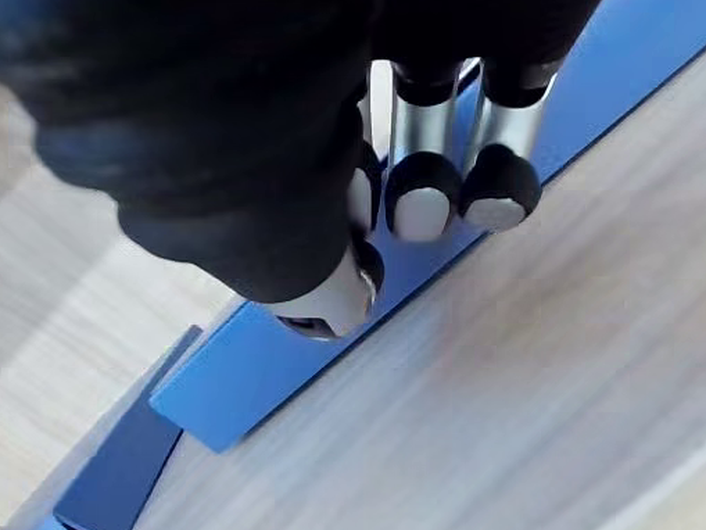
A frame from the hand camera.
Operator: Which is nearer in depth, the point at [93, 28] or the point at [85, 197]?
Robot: Comparing how far the point at [93, 28] and the point at [85, 197] are from the camera, the nearer is the point at [93, 28].
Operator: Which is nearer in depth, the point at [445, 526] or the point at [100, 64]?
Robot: Comparing how far the point at [445, 526] and the point at [100, 64] are from the camera, the nearer is the point at [100, 64].
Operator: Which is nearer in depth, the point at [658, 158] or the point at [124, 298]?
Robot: Comparing how far the point at [658, 158] and the point at [124, 298] are from the camera, the nearer is the point at [658, 158].
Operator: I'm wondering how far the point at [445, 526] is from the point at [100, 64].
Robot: Going straight from the point at [100, 64] to the point at [445, 526] covers 103 mm.
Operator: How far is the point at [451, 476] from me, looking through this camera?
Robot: From where the picture was taken, the point at [451, 476] is about 100 mm away.
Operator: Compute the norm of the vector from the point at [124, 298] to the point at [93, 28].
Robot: The 3D distance between the point at [124, 298] and the point at [93, 28] comes to 411 mm.
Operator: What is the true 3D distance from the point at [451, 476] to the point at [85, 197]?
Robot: The real-world distance between the point at [451, 476] and the point at [85, 197] is approximately 403 mm.
